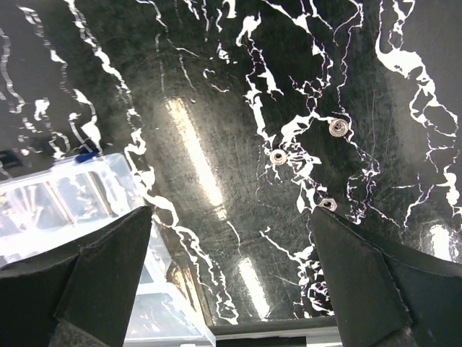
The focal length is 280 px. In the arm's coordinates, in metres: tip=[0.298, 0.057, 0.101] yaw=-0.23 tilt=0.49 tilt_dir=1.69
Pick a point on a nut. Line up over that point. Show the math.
Nut: at (339, 128)
Where the gripper would land: (252, 156)
Offset right in the picture ~ 0.065 m
Offset up in the picture ~ 0.026 m
Picture right, in the arm's axes = (cos(yaw), sin(yaw)) = (cos(-0.23), sin(-0.23)) = (0.974, -0.228)
Picture up, in the arm's axes = (-sin(yaw), cos(yaw)) = (0.228, 0.974)
Move = offset right * picture right + offset up * picture up = 0.065 * (0.974, -0.228) + 0.026 * (0.228, 0.974) = (0.069, 0.011) m
Target = tip + move = (0.298, 0.057) + (0.069, 0.011) = (0.367, 0.068) m
Distance to move = sqrt(0.069**2 + 0.011**2) = 0.070 m
Lined up to begin with (within 0.02 m)? 0.070 >= 0.02, so no
